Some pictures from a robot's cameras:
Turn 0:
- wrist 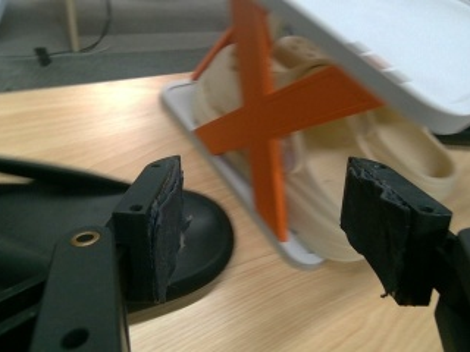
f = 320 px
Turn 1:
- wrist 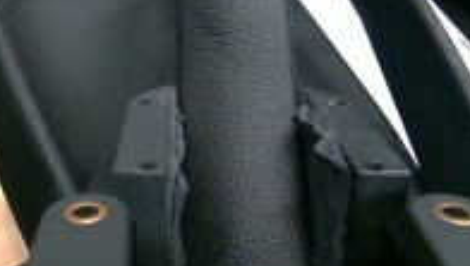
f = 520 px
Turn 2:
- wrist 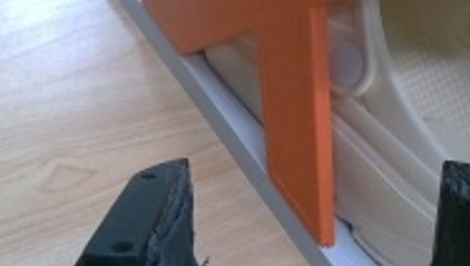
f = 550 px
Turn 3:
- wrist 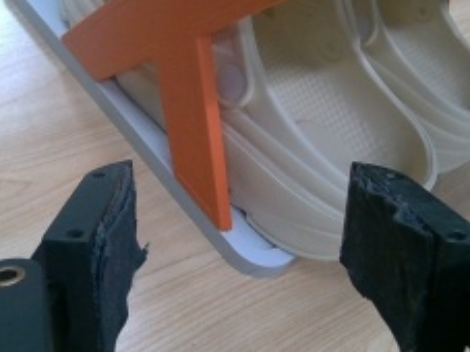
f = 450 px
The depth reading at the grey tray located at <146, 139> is 9.1 inches.
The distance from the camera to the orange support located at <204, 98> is 7.2 inches.
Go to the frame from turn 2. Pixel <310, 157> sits 7.7 inches from the camera.
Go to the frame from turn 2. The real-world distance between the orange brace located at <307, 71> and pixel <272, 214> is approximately 2.7 inches.
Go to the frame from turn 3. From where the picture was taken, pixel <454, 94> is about 11.7 inches away.
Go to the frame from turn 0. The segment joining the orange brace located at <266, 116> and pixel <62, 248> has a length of 7.4 inches.
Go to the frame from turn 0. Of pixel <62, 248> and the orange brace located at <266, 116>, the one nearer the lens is pixel <62, 248>.
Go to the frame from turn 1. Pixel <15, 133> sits 3.9 inches from the camera.
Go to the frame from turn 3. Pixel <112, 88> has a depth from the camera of 9.6 inches.
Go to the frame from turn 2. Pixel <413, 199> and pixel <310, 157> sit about 1.5 inches from each other.
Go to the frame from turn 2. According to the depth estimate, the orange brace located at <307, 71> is 7.2 inches from the camera.
